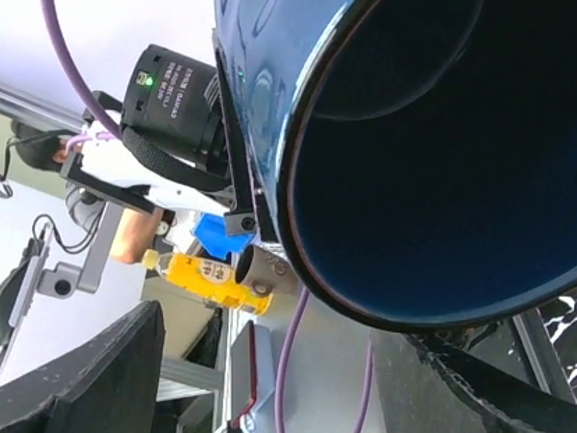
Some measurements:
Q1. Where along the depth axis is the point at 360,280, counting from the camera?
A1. approx. 10.8 centimetres

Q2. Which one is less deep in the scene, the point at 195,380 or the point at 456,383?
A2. the point at 456,383

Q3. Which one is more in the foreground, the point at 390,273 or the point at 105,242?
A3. the point at 390,273

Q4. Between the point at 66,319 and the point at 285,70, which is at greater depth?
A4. the point at 66,319

